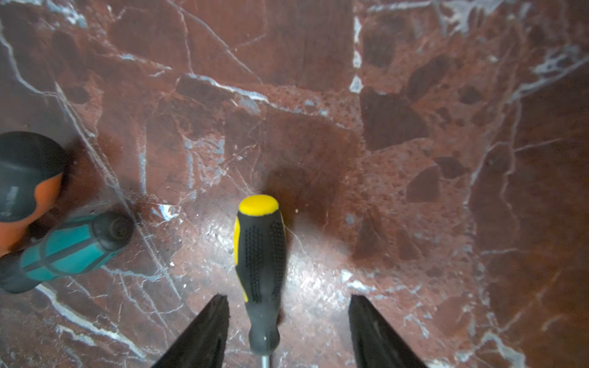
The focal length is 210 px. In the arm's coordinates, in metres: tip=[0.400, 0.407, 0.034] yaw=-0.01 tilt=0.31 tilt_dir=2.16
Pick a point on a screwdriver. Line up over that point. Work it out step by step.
Screwdriver: pixel (259, 255)
Where the gripper would land: (296, 273)
Error right in the picture: about -0.013 m
Error up in the picture: about 0.024 m
Picture right, in the arm's axes = (cos(yaw), sin(yaw)) = (cos(-0.01), sin(-0.01)) = (1.000, -0.010)
Picture up, in the arm's axes = (-sin(yaw), cos(yaw)) = (0.010, 1.000)
Move = error right * picture right + error up * picture up = -0.013 * (1.000, -0.010) + 0.024 * (0.010, 1.000) = (-0.013, 0.024) m
Goal = tip + move = (0.400, 0.407) + (-0.013, 0.024) = (0.387, 0.431) m
Length of the move = sqrt((-0.013)^2 + 0.024^2) = 0.027 m
Already lined up (within 0.02 m)? 0.027 >= 0.02, so no
